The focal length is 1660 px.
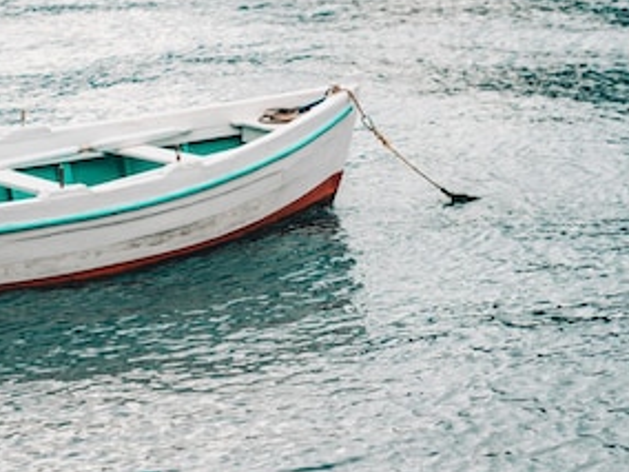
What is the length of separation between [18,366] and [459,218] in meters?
8.75

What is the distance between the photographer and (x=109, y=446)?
1749 centimetres

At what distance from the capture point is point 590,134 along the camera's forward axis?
3101cm

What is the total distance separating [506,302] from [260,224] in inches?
174

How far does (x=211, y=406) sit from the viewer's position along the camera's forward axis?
1853cm

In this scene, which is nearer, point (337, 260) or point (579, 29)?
point (337, 260)

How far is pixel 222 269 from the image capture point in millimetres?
23332

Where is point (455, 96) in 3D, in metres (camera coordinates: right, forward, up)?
(2.88, 34.54, 2.86)

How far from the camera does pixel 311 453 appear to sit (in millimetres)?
17403

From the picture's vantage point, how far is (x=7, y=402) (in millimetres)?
18545

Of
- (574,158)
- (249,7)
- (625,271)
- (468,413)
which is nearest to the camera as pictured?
(468,413)

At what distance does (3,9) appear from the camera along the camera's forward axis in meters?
45.0

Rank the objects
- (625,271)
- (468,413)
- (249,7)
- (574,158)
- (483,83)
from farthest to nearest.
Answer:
(249,7) → (483,83) → (574,158) → (625,271) → (468,413)

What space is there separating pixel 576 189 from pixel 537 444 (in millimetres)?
10340

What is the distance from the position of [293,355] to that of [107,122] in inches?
247

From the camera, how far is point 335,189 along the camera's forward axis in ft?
87.5

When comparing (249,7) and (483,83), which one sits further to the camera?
(249,7)

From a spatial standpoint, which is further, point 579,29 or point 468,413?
point 579,29

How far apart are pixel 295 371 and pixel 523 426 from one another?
9.39 ft

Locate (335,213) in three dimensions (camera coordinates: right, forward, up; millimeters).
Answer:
(329, 26281, 348)

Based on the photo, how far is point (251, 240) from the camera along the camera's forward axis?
24660mm

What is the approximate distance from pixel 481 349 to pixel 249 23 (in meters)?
23.3

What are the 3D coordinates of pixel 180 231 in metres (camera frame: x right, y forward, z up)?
(-1.88, 23.17, 0.06)
